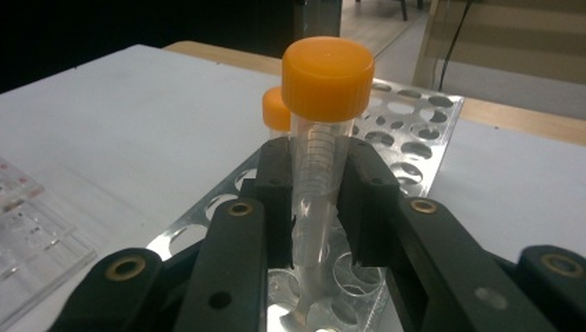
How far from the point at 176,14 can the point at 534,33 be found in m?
1.319

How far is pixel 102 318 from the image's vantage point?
47 millimetres

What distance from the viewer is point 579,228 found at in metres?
0.226

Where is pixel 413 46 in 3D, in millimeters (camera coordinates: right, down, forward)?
(1028, -1013, 2535)

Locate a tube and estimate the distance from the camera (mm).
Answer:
[318,148], 76 mm

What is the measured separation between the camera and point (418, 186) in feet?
0.524

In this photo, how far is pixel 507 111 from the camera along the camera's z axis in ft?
1.275

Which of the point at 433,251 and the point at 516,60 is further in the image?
the point at 516,60

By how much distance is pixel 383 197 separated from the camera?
78mm

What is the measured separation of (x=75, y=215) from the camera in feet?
0.811

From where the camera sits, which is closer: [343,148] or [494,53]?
[343,148]

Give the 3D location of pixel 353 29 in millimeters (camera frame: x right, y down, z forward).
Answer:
(585, -1316, 2896)

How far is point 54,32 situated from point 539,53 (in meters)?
1.605

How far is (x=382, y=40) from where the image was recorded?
2.651 meters

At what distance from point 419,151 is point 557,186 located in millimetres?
176

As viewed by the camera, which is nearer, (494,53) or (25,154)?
(25,154)

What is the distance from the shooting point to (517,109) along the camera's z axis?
0.390 m

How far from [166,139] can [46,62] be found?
0.604 m
